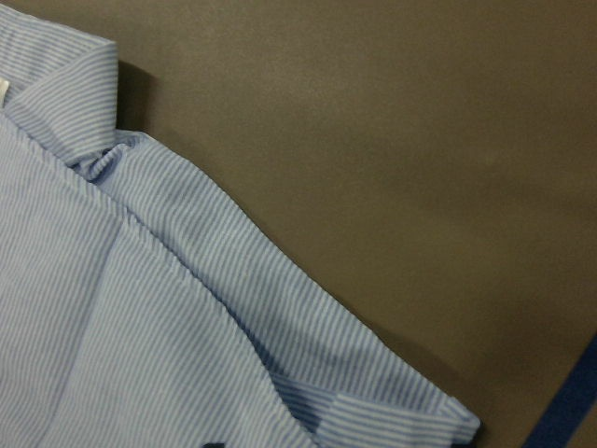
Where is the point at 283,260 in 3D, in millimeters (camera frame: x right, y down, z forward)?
(-7, 16, 177)

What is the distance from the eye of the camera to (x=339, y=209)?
0.561 ft

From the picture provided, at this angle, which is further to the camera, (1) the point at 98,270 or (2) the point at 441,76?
(1) the point at 98,270

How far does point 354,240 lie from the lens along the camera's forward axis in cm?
16.8

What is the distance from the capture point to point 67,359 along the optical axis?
0.644 ft

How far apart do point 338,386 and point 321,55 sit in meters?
0.13

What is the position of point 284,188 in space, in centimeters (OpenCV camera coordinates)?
(-0.7, -1.4, 18.0)

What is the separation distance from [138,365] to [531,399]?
15.0cm

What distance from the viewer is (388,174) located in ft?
0.54

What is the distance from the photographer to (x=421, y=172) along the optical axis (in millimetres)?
162

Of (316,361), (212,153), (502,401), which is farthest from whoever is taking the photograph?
(212,153)

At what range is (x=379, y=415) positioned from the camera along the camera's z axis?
0.15 m

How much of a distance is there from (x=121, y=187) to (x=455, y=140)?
14.5cm

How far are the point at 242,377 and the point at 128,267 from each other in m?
0.07

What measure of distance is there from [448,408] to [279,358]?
6.5 centimetres

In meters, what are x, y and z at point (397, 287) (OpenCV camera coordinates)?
(0.037, 0.024, 0.161)

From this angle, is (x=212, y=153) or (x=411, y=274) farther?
(x=212, y=153)

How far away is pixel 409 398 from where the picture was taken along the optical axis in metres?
0.15

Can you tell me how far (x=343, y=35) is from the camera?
17.6 cm

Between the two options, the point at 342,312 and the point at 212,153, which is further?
the point at 212,153

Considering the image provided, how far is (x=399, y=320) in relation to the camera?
0.527 feet

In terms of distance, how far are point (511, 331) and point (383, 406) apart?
5.2 cm

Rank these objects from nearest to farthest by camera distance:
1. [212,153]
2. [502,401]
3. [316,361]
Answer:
1. [502,401]
2. [316,361]
3. [212,153]
